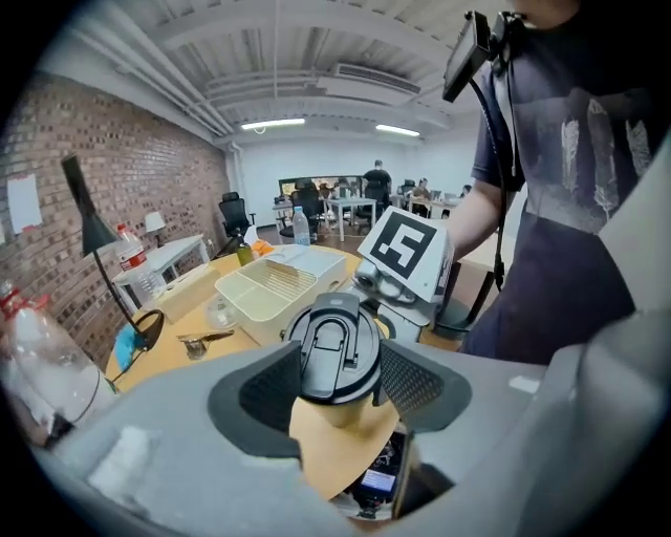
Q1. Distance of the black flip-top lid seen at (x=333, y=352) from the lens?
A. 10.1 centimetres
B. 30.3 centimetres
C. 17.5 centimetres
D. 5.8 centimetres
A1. A

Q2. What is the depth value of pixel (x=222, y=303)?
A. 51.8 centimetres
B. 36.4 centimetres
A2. B

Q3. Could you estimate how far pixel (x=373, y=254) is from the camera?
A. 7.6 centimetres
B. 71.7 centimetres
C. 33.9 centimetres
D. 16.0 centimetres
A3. D

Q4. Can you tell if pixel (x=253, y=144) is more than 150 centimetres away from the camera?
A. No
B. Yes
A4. B

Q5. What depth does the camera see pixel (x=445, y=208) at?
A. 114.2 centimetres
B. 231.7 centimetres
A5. B

